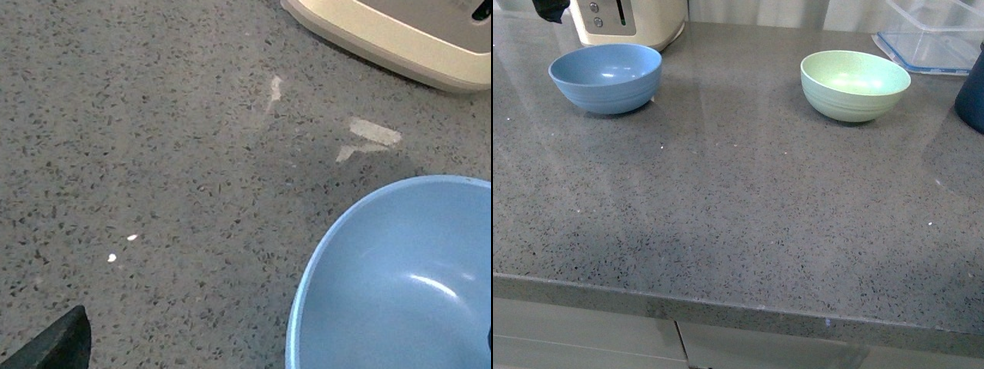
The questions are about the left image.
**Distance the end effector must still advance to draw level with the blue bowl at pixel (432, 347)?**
7.5 cm

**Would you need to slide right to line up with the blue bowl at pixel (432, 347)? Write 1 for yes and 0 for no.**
1

